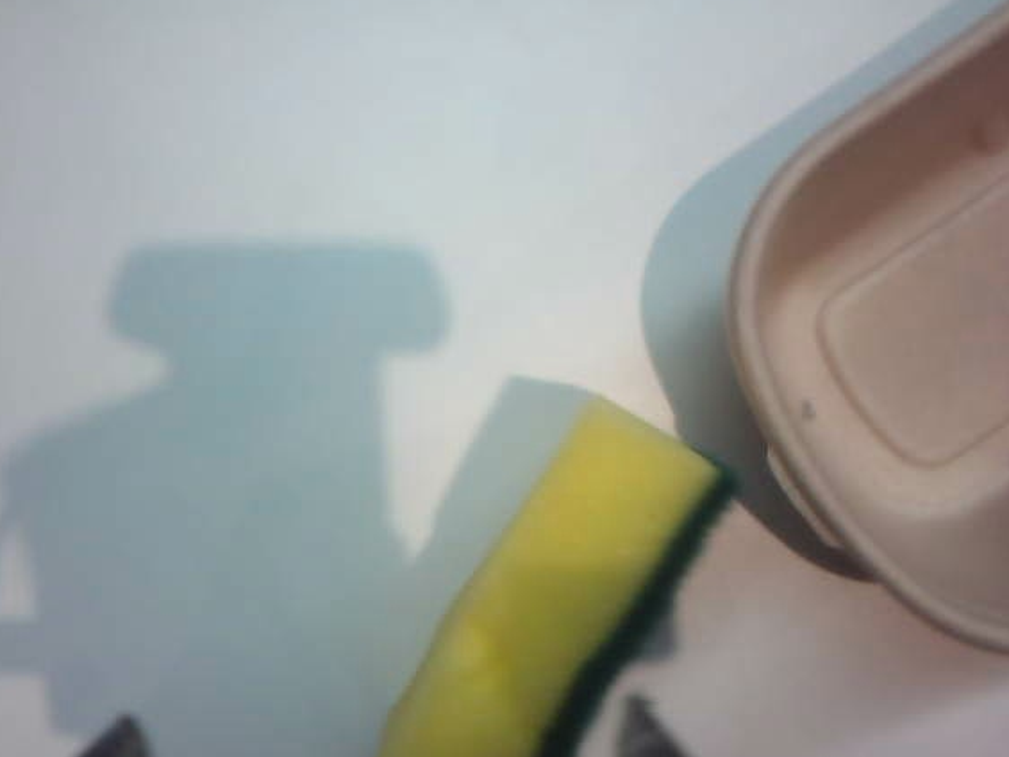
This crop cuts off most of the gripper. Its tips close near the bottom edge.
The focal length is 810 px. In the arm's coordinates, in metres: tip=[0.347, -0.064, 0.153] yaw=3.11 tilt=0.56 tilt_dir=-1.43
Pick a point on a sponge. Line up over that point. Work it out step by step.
Sponge: at (574, 584)
Spot straight below the gripper: (472, 578)
Gap right in the image ~ 0.025 m
Gap up in the image ~ 0.007 m
Image right, in the arm's axes = (cos(yaw), sin(yaw)) = (cos(3.11), sin(3.11)) = (-1.000, 0.032)
Image up, in the arm's axes = (-sin(yaw), cos(yaw)) = (-0.032, -1.000)
Move = gap right * image right + gap up * image up = 0.025 * (-1.000, 0.032) + 0.007 * (-0.032, -1.000) = (-0.025, -0.006) m
Target = tip + move = (0.347, -0.064) + (-0.025, -0.006) = (0.322, -0.070) m
Distance to move = sqrt((-0.025)**2 + (-0.006)**2) = 0.026 m
Lined up already (within 0.02 m)? 0.026 >= 0.02, so no
